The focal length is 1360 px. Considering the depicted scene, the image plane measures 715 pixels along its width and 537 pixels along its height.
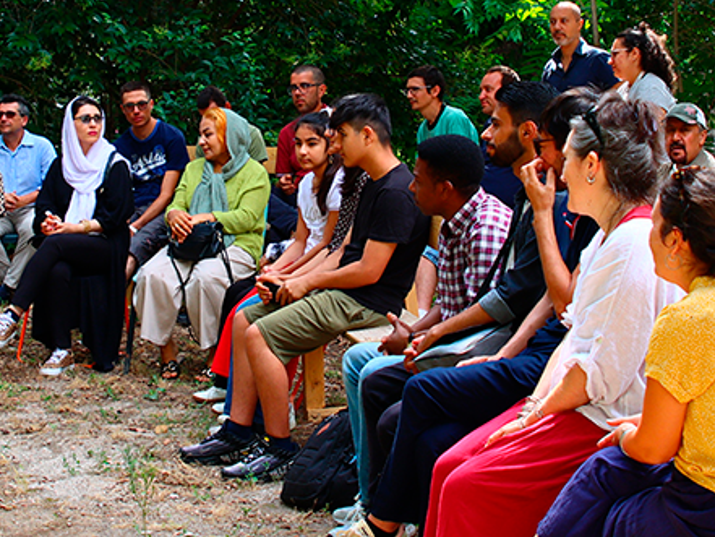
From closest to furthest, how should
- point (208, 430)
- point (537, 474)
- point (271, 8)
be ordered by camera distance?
1. point (537, 474)
2. point (208, 430)
3. point (271, 8)

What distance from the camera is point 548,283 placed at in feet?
13.6

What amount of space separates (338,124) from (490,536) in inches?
94.2

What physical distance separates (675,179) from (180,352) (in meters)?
5.28

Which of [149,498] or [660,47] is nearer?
[149,498]

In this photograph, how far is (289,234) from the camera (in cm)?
800

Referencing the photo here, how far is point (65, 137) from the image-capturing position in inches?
310

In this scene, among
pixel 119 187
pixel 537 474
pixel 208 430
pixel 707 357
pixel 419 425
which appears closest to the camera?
pixel 707 357

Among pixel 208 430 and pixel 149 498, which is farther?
pixel 208 430

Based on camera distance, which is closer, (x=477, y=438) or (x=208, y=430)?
(x=477, y=438)

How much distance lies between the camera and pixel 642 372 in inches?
129

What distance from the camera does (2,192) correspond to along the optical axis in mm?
8121

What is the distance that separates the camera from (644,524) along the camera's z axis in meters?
2.81

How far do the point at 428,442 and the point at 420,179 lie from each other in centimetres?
118

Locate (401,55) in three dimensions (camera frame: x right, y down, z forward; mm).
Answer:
(357, -1752, 11214)

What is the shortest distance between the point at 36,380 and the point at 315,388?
1.85 meters

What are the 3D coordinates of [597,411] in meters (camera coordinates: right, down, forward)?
(0.59, 0.35, 3.38)

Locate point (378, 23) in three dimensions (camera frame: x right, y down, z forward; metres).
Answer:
(0.17, -2.01, 11.14)

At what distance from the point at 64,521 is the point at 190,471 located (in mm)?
750

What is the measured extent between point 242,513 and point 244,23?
693 cm

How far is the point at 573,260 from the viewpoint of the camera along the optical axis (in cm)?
426

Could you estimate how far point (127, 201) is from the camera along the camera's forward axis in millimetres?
7600

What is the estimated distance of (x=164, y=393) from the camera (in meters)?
6.93
